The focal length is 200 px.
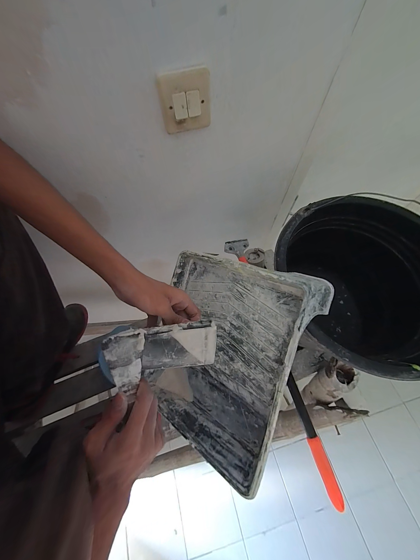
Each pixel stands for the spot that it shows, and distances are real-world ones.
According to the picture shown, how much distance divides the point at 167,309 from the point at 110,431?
15.8cm

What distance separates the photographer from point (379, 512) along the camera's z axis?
1.11 m

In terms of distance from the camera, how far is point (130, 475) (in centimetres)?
25.0

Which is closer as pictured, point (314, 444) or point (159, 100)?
point (159, 100)

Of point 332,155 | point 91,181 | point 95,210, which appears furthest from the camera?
point 332,155

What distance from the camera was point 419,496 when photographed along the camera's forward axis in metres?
1.21

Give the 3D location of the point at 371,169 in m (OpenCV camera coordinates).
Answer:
(0.515, -0.357, 0.656)

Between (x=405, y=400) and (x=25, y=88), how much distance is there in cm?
214.5

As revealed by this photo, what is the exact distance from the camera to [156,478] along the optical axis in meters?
1.23

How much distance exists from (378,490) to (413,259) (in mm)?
1421

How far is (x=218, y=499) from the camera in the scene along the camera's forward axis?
4.312ft

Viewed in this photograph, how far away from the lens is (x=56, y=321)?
0.43m

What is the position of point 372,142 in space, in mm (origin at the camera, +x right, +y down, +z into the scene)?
(440, -375, 552)

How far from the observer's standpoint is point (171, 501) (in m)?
1.18

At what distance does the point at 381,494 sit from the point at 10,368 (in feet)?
5.79

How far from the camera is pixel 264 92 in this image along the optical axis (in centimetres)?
34.9

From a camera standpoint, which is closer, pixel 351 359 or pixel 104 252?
pixel 104 252

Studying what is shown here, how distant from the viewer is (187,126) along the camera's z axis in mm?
339

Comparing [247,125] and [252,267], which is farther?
[247,125]

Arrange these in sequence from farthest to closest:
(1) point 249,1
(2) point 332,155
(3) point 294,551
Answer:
(3) point 294,551
(2) point 332,155
(1) point 249,1

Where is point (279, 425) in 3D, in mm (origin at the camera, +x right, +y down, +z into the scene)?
(189, 394, 577)

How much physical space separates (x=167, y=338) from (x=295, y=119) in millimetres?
500

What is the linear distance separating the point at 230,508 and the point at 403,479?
99.7 cm
